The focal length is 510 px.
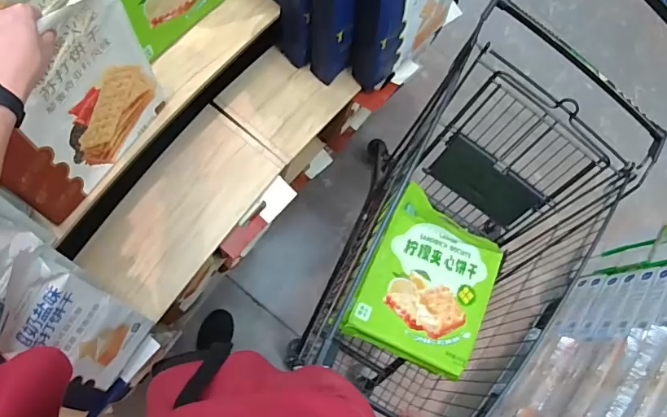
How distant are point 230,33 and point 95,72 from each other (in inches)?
12.10

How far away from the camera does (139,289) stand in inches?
33.32

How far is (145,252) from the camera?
872mm

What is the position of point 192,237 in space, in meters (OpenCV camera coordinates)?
(-0.258, 0.052, 0.895)

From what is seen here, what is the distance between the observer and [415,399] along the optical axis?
1.164 metres

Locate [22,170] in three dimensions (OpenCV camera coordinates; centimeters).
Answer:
(-42.5, -5.8, 59.5)

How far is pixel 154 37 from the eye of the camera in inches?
30.88

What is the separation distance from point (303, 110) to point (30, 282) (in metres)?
0.613

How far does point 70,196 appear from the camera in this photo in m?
0.706

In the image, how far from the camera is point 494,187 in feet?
3.828

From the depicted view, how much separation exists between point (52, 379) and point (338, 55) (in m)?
0.779

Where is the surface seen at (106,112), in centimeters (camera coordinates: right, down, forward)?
(-33.8, -14.8, 69.3)

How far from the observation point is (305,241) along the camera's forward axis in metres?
1.731

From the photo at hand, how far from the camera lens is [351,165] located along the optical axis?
70.12 inches

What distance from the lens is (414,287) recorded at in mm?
1047
